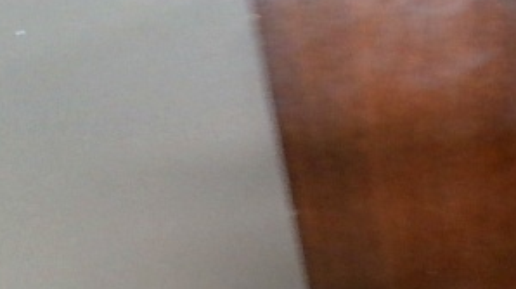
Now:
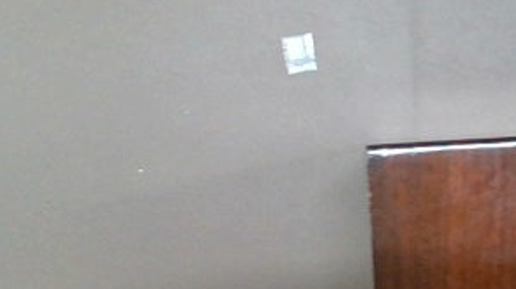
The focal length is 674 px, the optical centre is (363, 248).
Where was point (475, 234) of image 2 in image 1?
[391, 55]
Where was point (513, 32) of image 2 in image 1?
out of view
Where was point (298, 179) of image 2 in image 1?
[206, 24]
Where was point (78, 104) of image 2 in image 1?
out of view
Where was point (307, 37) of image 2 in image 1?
out of view
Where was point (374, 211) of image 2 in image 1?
[263, 39]
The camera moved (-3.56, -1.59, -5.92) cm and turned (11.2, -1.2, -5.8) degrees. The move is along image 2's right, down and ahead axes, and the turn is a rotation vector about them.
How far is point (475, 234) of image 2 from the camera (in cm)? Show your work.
Match in image 1: (391, 55)
Lens distortion: small
Corrected for the turn = (391, 55) rotated by (-11.2, 1.2, 5.8) degrees = (416, 196)
Parallax in x = 416 - 475 = -59 px
Pixels from centre = 416 - 363 = 53 px
Depth = (focal length * move right - pixels from centre * move ahead) / parallax = (674 * (-3.56) - 53 * (-5.92)) / (-59) = (-2399.44 - (-313.76)) / (-59) = -2085.68 / (-59) = 35.4 cm
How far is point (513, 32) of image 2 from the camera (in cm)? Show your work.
Match in image 1: out of view, so can't triangulate
Estimated depth ~ 53.6 cm
